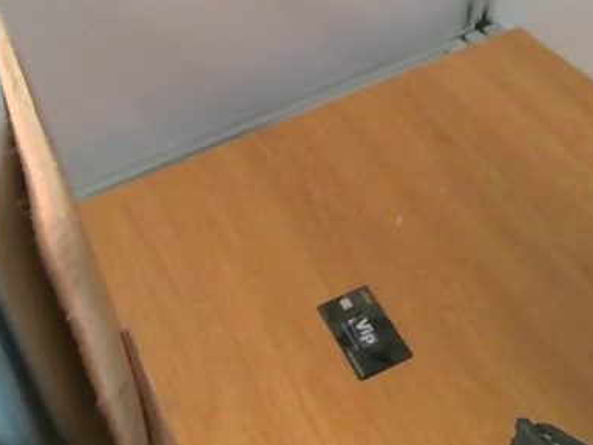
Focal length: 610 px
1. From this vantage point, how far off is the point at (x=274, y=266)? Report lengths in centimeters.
60.4 cm
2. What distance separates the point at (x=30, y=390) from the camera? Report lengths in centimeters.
7.5 cm
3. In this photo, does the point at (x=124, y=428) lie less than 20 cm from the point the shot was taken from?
yep
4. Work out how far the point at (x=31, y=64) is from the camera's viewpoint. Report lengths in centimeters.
61.4 cm
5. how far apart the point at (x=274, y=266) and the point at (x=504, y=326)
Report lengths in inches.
8.6 in
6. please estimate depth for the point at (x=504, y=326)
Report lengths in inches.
21.6 in
